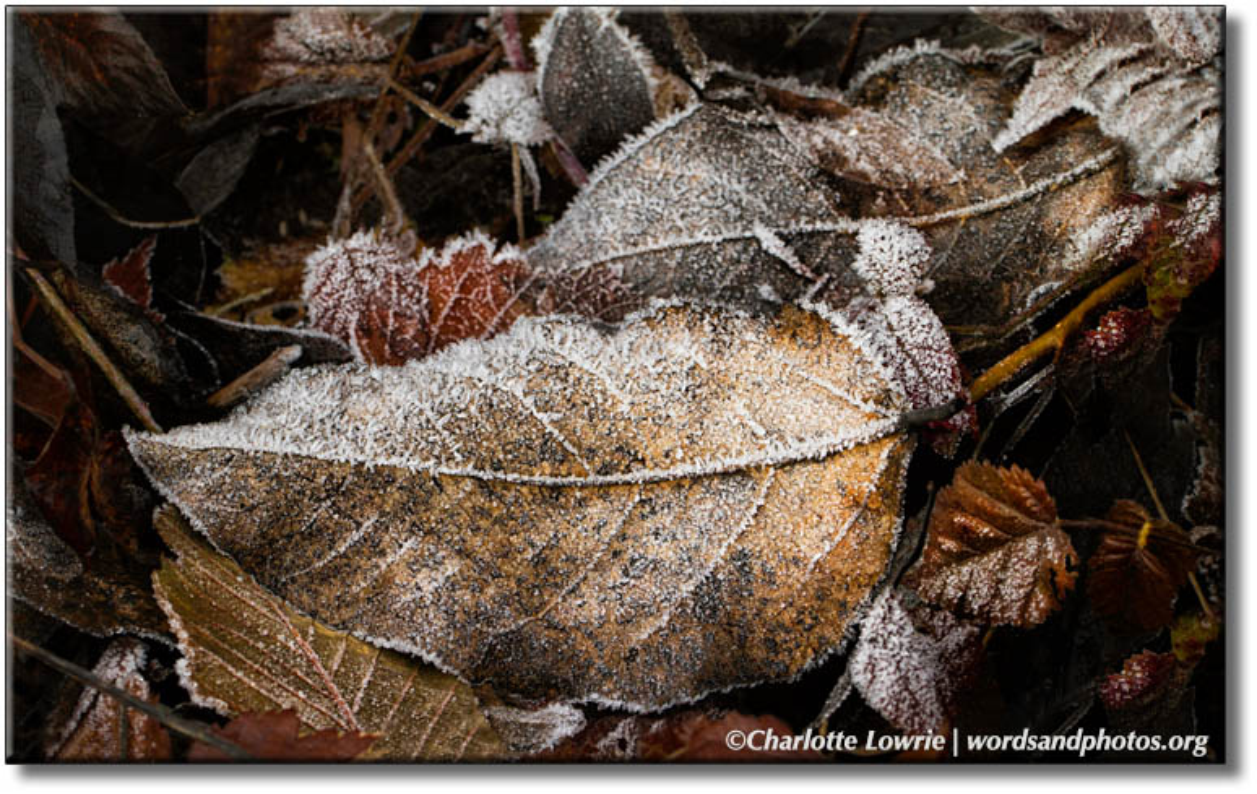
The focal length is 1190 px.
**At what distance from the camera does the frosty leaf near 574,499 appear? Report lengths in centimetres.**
15

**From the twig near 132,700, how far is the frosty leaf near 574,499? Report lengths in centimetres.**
6

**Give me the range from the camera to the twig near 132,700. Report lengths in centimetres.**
15

